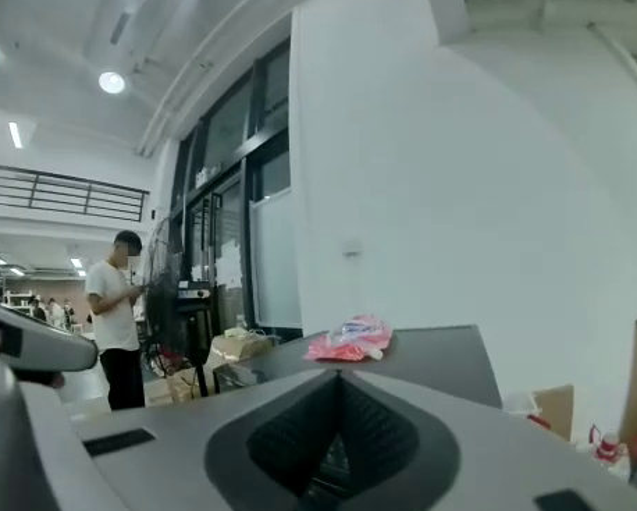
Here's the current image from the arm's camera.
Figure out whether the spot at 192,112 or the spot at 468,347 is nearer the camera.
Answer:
the spot at 468,347
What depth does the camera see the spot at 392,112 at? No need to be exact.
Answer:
approximately 3 ft
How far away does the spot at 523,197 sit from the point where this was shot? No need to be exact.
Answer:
approximately 2 ft
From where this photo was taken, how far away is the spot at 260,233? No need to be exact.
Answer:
approximately 7 ft
